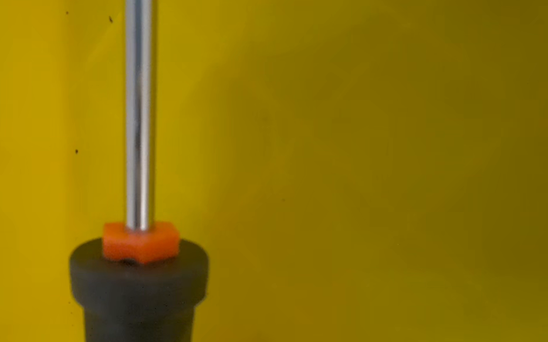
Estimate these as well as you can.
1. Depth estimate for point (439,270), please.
0.120 m
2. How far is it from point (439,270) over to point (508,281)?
0.014 m
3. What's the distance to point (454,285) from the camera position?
0.119 m
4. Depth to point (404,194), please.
0.120 m
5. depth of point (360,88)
0.122 m
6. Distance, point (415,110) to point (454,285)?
0.044 m
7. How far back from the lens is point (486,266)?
0.118 m
